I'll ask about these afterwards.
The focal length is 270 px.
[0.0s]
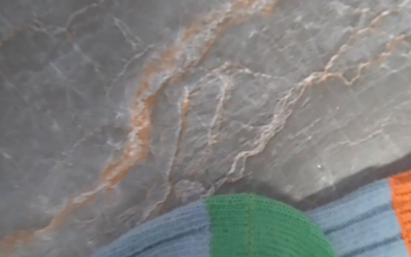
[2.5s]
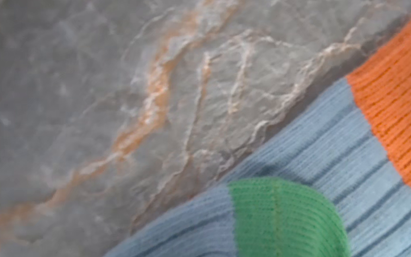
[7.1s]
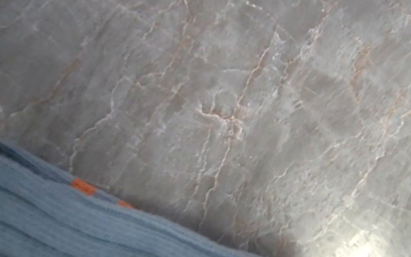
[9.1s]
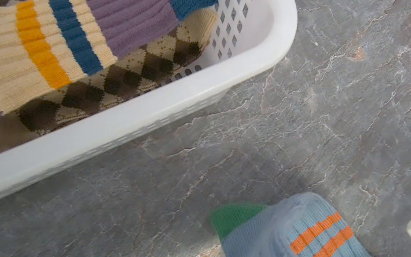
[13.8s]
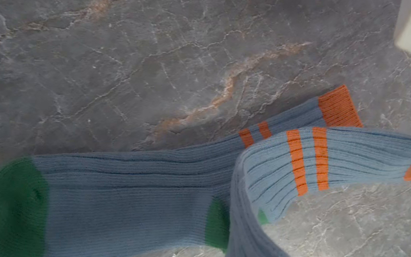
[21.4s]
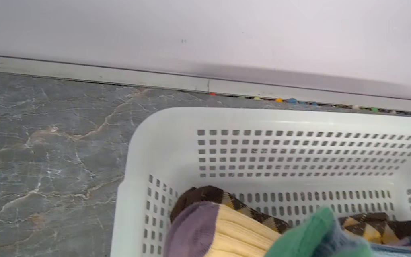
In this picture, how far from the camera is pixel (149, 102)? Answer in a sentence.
The camera is separated from pixel (149, 102) by 14.7 in.

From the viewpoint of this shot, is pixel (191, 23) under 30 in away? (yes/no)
Yes

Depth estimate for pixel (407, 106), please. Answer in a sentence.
Pixel (407, 106) sits 14.7 in from the camera.

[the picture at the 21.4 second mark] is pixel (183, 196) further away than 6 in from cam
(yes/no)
Yes

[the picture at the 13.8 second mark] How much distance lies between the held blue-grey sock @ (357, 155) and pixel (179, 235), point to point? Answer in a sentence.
The distance from the held blue-grey sock @ (357, 155) to pixel (179, 235) is 5.8 in.

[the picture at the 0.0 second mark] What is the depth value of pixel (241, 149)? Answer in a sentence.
Measured from the camera, pixel (241, 149) is 3.8 in away.

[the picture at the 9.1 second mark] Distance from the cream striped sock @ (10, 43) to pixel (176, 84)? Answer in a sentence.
Taking depth into account, pixel (176, 84) and the cream striped sock @ (10, 43) are 5.5 in apart.

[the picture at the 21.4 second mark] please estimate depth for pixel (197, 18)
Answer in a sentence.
Along the camera's viewing axis, pixel (197, 18) is 12.7 in out.

